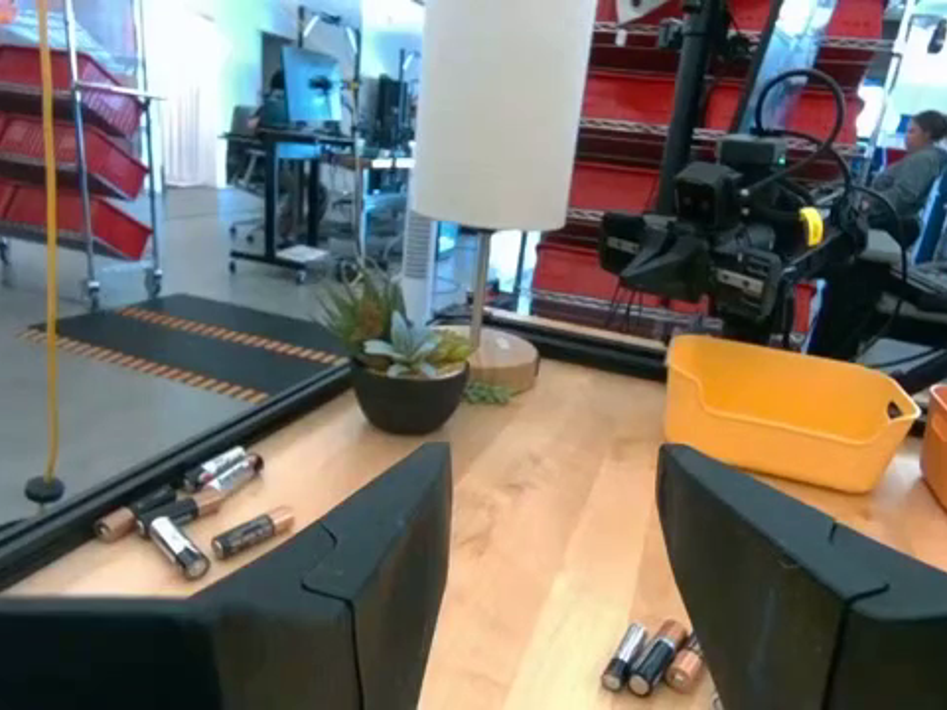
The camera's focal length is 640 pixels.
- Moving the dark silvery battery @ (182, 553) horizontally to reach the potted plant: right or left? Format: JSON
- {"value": "right"}
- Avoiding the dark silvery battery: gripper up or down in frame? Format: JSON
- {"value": "up"}
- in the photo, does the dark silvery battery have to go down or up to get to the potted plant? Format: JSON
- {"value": "up"}
